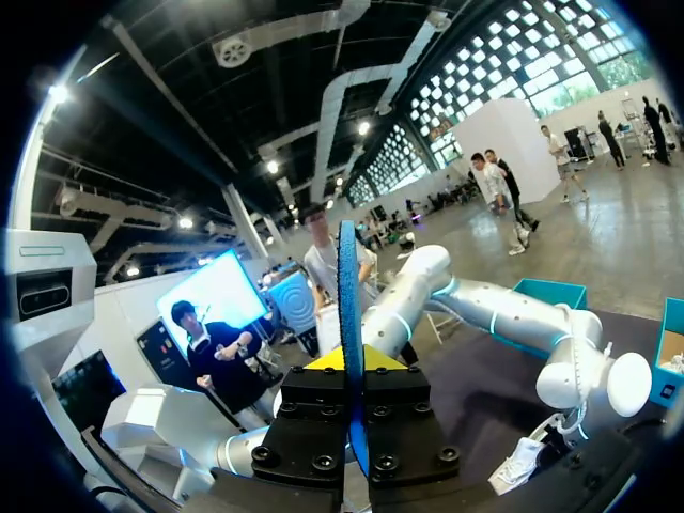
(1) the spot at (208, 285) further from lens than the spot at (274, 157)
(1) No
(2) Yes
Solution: 1
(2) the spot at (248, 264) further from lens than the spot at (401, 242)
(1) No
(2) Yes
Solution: 2
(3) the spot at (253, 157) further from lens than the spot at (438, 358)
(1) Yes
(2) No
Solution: 1
